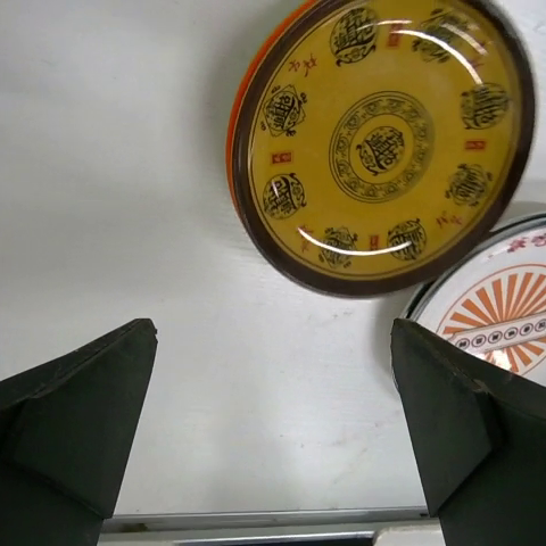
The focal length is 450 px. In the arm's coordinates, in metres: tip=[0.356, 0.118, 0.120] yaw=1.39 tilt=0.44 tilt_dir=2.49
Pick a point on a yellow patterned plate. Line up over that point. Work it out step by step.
Yellow patterned plate: pixel (379, 145)
Where the gripper would land: (234, 215)
Offset right in the image ≈ 0.070 m
Offset up in the image ≈ 0.039 m
Image right, in the arm's axes = (cos(yaw), sin(yaw)) = (cos(1.39), sin(1.39)) = (0.180, 0.984)
Image up, in the arm's axes = (-sin(yaw), cos(yaw)) = (-0.984, 0.180)
Move = offset right * image right + offset up * image up = 0.070 * (0.180, 0.984) + 0.039 * (-0.984, 0.180) = (-0.026, 0.076) m
New position = tip + move = (0.356, 0.118) + (-0.026, 0.076) = (0.330, 0.194) m
Length of the move = sqrt((-0.026)^2 + 0.076^2) = 0.080 m
Lined up to begin with (within 0.02 m)? 0.080 >= 0.02, so no
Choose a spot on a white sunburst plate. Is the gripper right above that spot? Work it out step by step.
White sunburst plate: pixel (538, 302)
Where the gripper would land: (234, 215)
Offset right in the image ≈ 0.207 m
Offset up in the image ≈ -0.078 m
Image right, in the arm's axes = (cos(yaw), sin(yaw)) = (cos(1.39), sin(1.39)) = (0.180, 0.984)
Image up, in the arm's axes = (-sin(yaw), cos(yaw)) = (-0.984, 0.180)
Move = offset right * image right + offset up * image up = 0.207 * (0.180, 0.984) + (-0.078) * (-0.984, 0.180) = (0.114, 0.190) m
New position = tip + move = (0.356, 0.118) + (0.114, 0.190) = (0.470, 0.308) m
Length of the move = sqrt(0.114^2 + 0.190^2) = 0.222 m
Lined up (within 0.02 m)? 0.222 >= 0.02, so no
